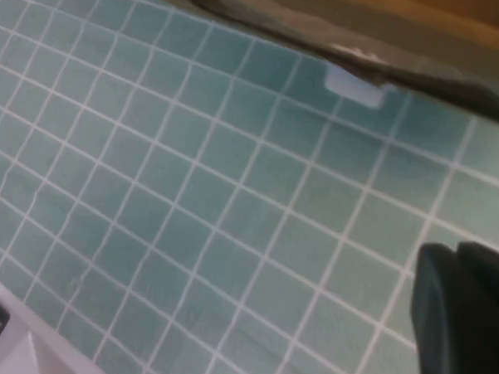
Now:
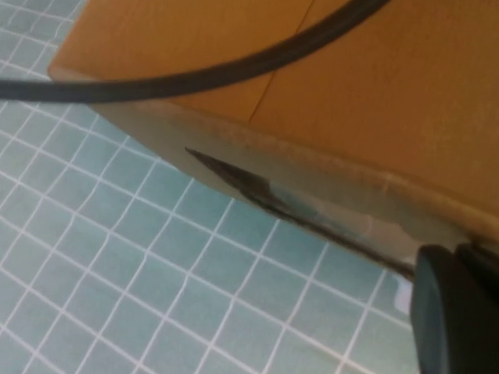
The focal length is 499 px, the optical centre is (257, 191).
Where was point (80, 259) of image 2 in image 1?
[94, 64]
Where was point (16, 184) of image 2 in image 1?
[29, 4]
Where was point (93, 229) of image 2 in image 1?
[104, 36]
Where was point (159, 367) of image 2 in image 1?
[171, 146]
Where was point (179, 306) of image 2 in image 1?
[186, 95]
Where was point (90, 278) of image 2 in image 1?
[105, 79]
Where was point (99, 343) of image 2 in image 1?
[117, 132]
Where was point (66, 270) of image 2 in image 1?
[83, 75]
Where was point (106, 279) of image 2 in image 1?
[119, 78]
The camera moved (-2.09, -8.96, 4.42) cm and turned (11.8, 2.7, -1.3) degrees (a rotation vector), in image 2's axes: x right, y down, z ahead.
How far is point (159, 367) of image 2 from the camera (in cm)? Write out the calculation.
Match in image 1: (171, 146)
Lens distortion: small
Without the rotation = (171, 146) rotated by (-11.8, -2.7, 1.3) degrees = (146, 247)
Parallax in y = 247 − 367 = -120 px
Pixels from centre = 247 − 191 = 56 px
Depth = (focal length × move down − pixels from centre × move ahead) / parallax = (499 × (-8.96) − 56 × 4.42) / (-120) = (-4471.04 − 247.52) / (-120) = -4718.56 / (-120) = 39.3 cm
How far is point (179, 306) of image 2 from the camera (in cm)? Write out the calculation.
Match in image 1: (186, 95)
Lens distortion: small
Without the rotation = (186, 95) rotated by (-11.8, -2.7, 1.3) degrees = (164, 197)
Parallax in y = 197 − 306 = -109 px
Pixels from centre = 197 − 191 = 6 px
Depth = (focal length × move down − pixels from centre × move ahead) / parallax = (499 × (-8.96) − 6 × 4.42) / (-109) = (-4471.04 − 26.52) / (-109) = -4497.56 / (-109) = 41.3 cm
